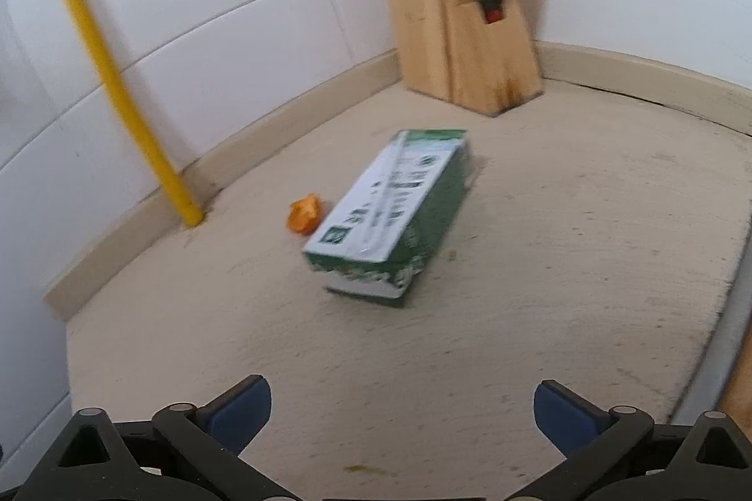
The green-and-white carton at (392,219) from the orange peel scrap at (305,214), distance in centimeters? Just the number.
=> 10.2
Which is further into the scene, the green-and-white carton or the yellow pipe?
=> yellow pipe
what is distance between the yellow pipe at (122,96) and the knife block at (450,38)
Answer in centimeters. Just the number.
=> 31.2
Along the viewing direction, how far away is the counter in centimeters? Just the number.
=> 20.0
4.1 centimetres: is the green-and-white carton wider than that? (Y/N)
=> Y
